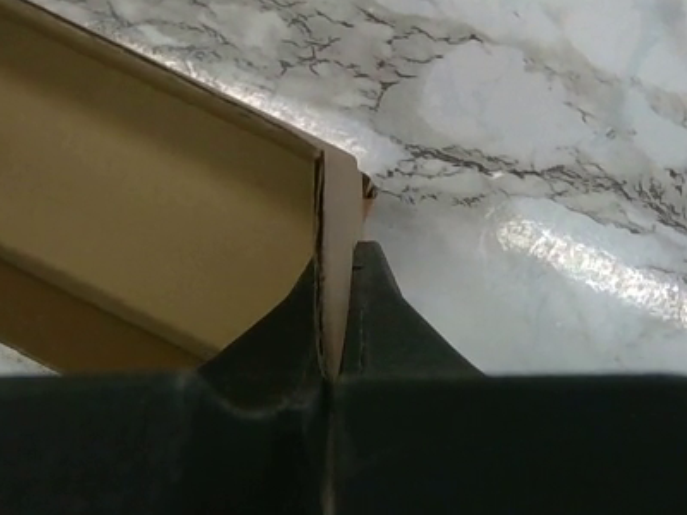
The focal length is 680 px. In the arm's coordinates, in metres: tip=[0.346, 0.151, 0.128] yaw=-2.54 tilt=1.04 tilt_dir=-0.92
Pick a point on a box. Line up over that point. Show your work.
Box: pixel (33, 181)
Spot straight below the gripper: (387, 266)
Offset right in the image ≈ -0.134 m
Offset up in the image ≈ 0.034 m
Image right, in the arm's axes = (cos(yaw), sin(yaw)) = (cos(-2.54), sin(-2.54)) = (-0.824, -0.566)
Image up, in the arm's axes = (-sin(yaw), cos(yaw)) = (0.566, -0.824)
Move = offset right · image right + offset up · image up = -0.134 · (-0.824, -0.566) + 0.034 · (0.566, -0.824) = (0.130, 0.048) m
Goal = tip + move = (0.346, 0.151) + (0.130, 0.048) = (0.476, 0.199) m
Length of the move = √(0.130² + 0.048²) = 0.139 m
Lined up to begin with (within 0.02 m)? 0.139 ≥ 0.02, so no
